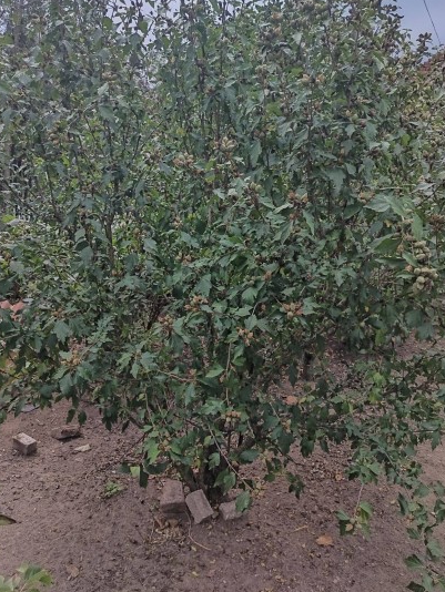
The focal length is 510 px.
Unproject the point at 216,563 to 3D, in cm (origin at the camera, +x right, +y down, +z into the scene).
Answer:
(-2, 116, 224)

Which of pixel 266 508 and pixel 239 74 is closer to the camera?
pixel 239 74

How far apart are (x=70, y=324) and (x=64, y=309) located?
74 mm

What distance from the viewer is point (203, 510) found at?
2.39 meters

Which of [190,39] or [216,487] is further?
[216,487]

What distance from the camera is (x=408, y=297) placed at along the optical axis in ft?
4.94

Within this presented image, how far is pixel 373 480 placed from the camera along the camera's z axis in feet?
5.93

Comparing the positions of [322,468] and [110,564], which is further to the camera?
[322,468]

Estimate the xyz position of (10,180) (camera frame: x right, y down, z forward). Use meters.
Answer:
(-0.92, -0.50, 2.20)

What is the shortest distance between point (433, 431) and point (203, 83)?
1.58 m

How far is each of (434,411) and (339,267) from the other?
84 centimetres

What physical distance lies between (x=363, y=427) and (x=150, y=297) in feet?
3.30

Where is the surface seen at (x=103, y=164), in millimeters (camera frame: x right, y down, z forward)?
(-433, -480, 1844)

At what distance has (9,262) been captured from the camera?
5.47 feet

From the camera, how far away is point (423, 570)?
1.58m

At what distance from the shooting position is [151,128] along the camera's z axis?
2.04 m

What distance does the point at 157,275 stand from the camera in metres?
1.82

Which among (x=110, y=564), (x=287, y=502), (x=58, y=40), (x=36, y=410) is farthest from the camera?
(x=36, y=410)

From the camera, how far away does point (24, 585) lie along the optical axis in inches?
43.8

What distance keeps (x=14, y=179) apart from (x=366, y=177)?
1557mm

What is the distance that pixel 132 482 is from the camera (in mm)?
2779

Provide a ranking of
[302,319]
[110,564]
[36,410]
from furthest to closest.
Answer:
1. [36,410]
2. [110,564]
3. [302,319]

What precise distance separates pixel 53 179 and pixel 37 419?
1.99m
